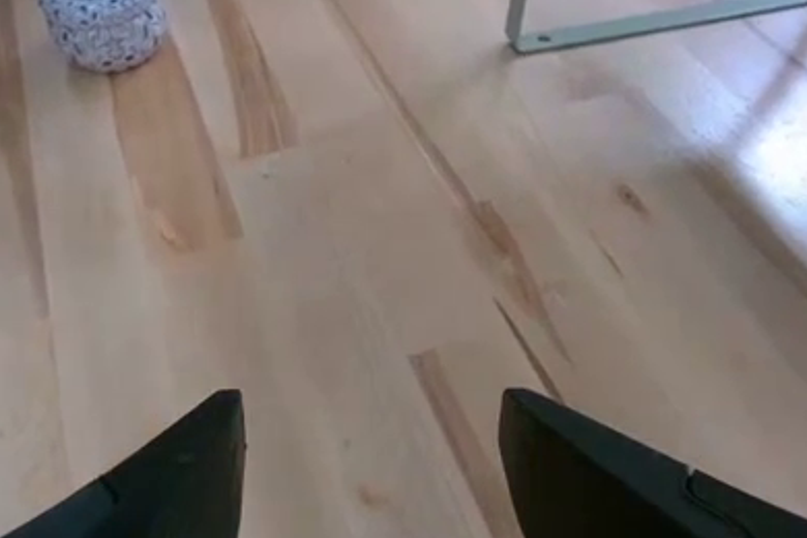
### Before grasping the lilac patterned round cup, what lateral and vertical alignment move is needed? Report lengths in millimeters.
left by 125 / up by 82

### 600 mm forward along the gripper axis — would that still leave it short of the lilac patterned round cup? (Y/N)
N

